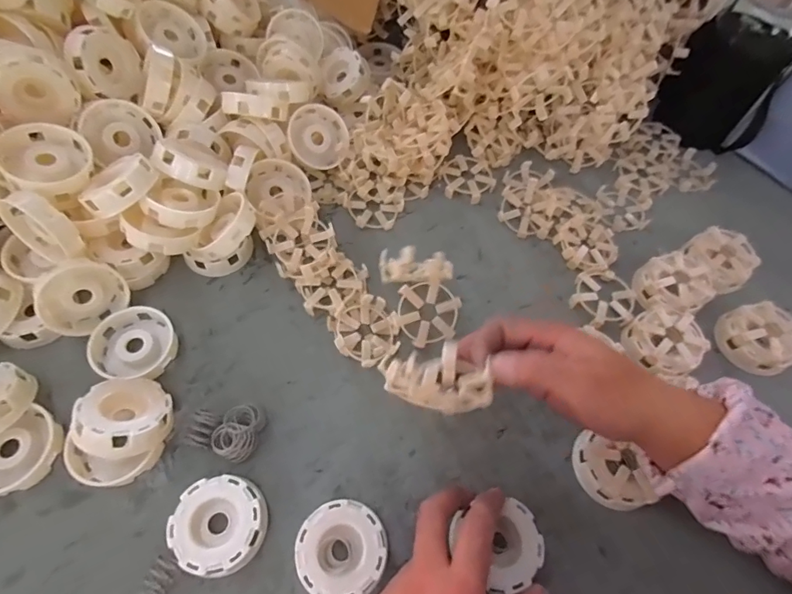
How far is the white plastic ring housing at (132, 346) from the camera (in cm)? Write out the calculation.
Opposite edges: (87, 343), (178, 343)
Physical size ~ 8.0 cm
Size in the image = 178 - 87 = 91 px
Focal length ~ 450 px
Depth = focal length * physical size / size in the image = 450 * 8.0 / 91 = 39.6 cm
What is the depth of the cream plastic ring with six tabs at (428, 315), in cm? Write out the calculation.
Opposite edges: (423, 282), (423, 348)
Physical size ~ 6.1 cm
Size in the image = 348 - 282 = 66 px
Depth = focal length * physical size / size in the image = 450 * 6.1 / 66 = 41.6 cm
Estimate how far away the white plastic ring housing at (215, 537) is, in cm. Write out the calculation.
Opposite edges: (218, 475), (218, 578)
Physical size ~ 7.5 cm
Size in the image = 578 - 475 = 103 px
Depth = focal length * physical size / size in the image = 450 * 7.5 / 103 = 32.8 cm
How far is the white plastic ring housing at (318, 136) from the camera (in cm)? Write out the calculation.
Opposite edges: (319, 103), (319, 170)
Physical size ~ 7.2 cm
Size in the image = 170 - 103 = 67 px
Depth = focal length * physical size / size in the image = 450 * 7.2 / 67 = 48.4 cm
